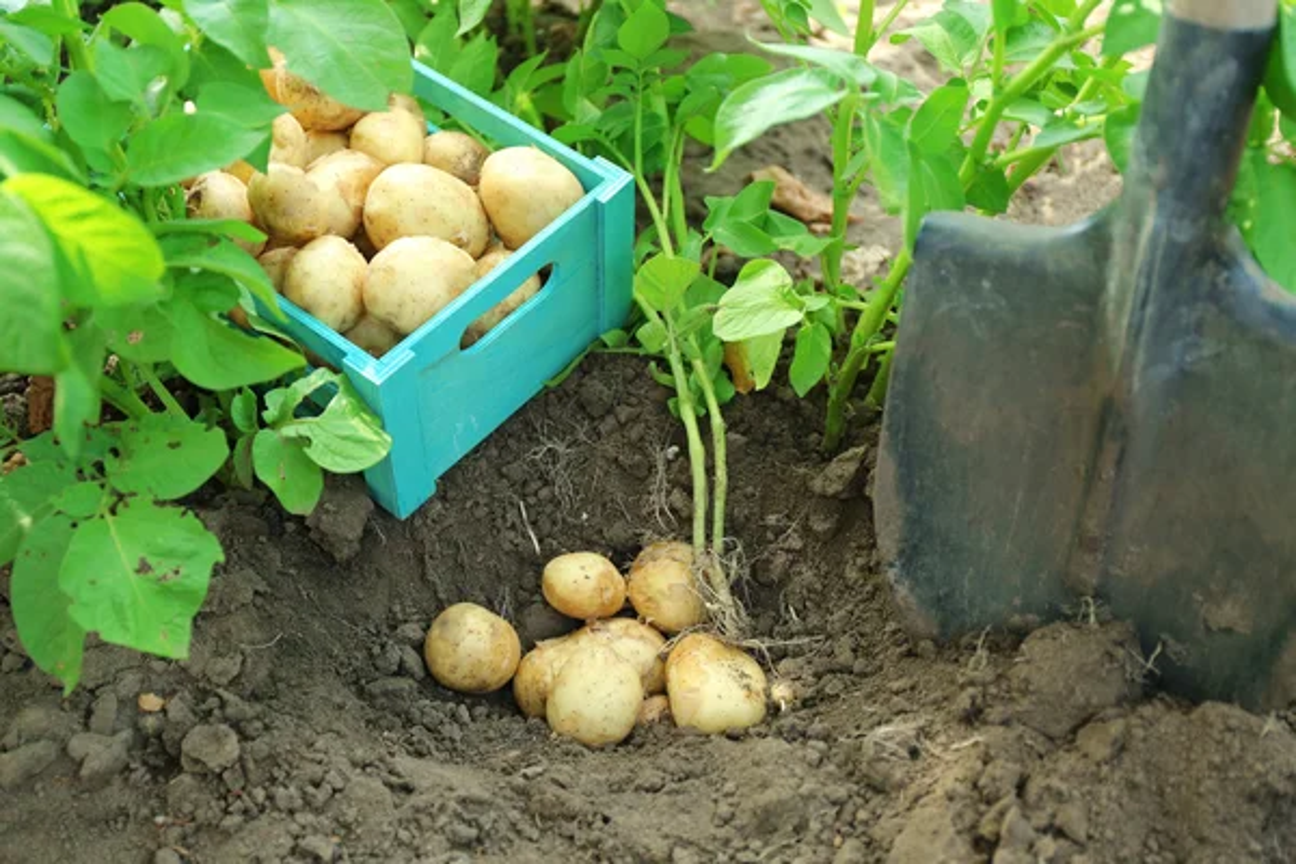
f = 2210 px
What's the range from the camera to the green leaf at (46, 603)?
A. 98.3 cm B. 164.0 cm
A.
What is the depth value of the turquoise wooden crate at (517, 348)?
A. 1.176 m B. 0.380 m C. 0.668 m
A.
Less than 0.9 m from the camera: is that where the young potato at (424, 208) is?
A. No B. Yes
A.
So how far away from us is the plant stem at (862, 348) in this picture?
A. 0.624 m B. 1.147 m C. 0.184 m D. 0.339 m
B.
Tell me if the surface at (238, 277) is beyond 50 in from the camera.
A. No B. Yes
A.
